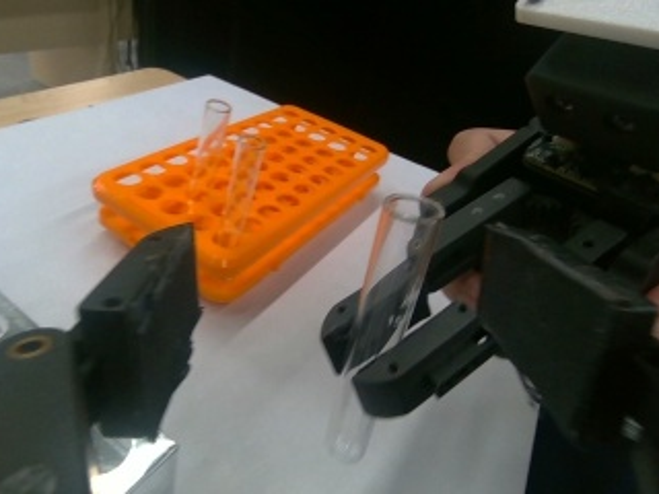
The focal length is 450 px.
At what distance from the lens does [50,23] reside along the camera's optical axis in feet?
4.75

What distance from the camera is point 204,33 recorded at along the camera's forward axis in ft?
4.44

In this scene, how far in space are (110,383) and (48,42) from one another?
6.070 ft

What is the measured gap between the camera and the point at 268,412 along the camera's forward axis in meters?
0.24

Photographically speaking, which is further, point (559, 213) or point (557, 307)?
point (559, 213)

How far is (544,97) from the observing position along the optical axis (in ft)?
0.47

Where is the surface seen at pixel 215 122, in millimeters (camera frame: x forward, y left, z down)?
(260, 68, -74)

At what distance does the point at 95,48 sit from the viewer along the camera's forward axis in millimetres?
1632

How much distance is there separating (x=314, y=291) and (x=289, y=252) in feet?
0.11

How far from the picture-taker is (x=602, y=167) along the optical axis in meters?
0.15

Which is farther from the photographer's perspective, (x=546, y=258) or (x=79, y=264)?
(x=79, y=264)

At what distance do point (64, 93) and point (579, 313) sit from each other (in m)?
0.61

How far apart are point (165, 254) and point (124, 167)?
254 millimetres

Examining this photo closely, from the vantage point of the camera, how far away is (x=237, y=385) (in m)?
0.25

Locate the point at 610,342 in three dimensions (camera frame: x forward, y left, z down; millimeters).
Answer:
(71, -43, 15)

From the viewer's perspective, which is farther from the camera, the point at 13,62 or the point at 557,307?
the point at 13,62

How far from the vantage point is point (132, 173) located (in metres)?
0.30

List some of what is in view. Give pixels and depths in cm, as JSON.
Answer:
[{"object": "test tube", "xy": [384, 309], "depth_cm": 12.4}]
